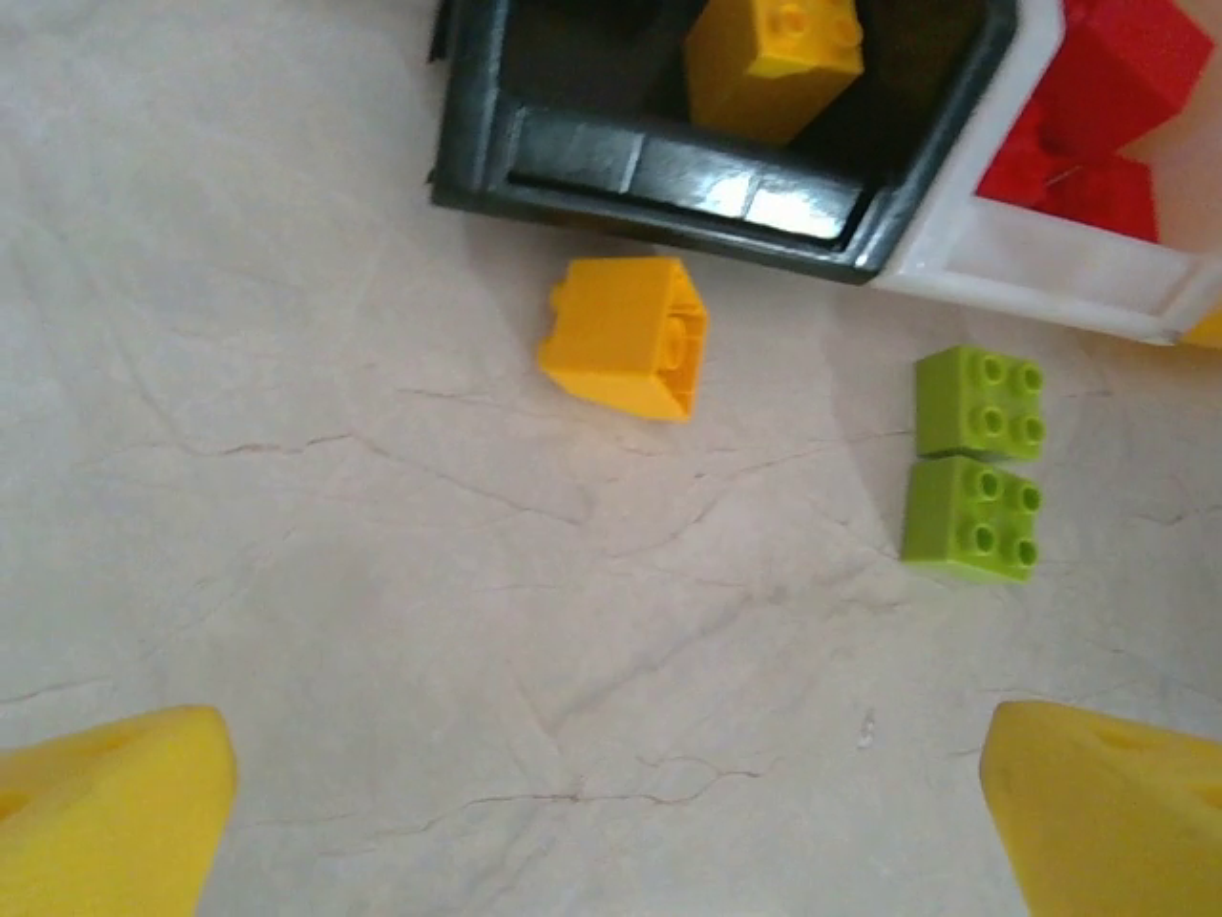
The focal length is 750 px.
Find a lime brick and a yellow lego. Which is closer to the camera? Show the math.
Lime brick: pixel (978, 396), depth ≈ 22.3 cm
Yellow lego: pixel (625, 344), depth ≈ 17.8 cm
Comparison: 17.8 < 22.3
Closer: yellow lego
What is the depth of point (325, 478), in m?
0.174
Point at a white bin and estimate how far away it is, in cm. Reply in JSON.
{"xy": [982, 253], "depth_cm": 20.5}
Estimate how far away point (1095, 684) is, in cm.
24.8
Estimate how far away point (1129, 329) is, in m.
0.235
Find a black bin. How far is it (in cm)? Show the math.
Location: (566, 128)
Opposite edges: (440, 141), (953, 141)
Size in pixels = 953 - 440 = 513 px
Actual size ≈ 12.1 cm
Depth = focal length * actual size / size in pixels = 750 * 12.1 / 513 = 17.7 cm
